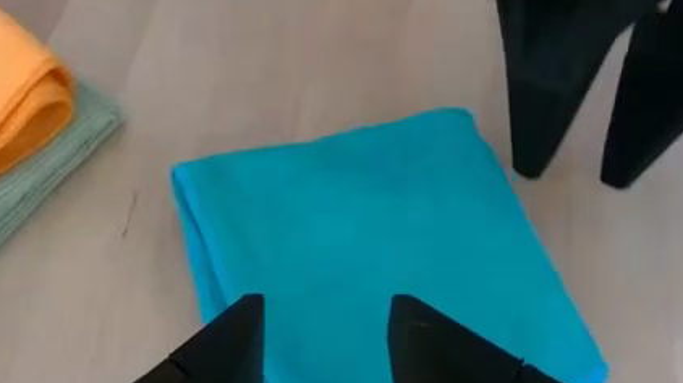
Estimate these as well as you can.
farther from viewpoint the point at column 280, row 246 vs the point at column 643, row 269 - the point at column 643, row 269
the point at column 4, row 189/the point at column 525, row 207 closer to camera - the point at column 4, row 189
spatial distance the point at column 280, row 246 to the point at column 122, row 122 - 107 millimetres
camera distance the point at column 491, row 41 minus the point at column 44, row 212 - 88 millimetres
